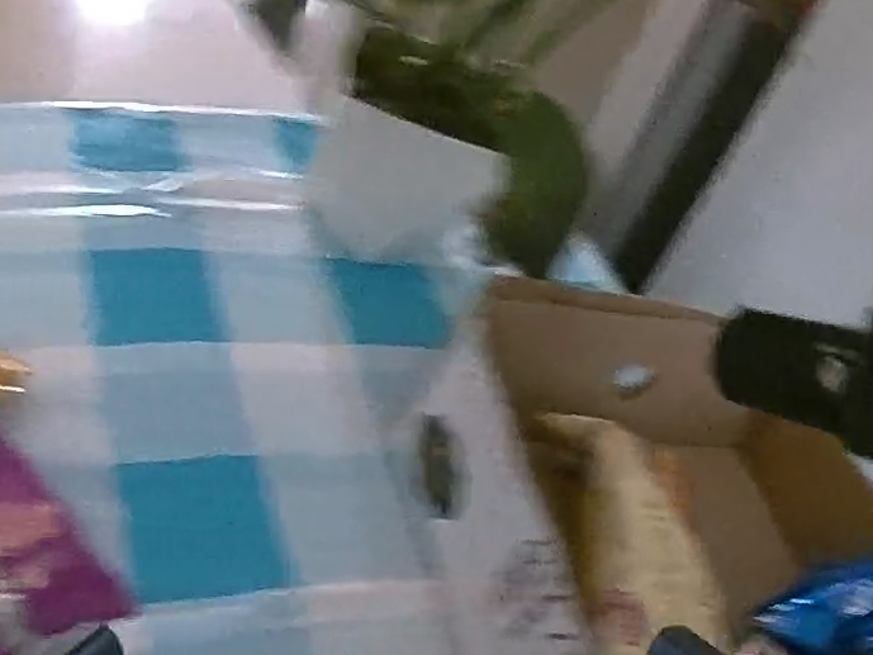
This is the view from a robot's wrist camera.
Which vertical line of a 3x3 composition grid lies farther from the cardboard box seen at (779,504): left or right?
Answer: Left
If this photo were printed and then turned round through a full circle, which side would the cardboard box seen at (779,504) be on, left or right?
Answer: Right
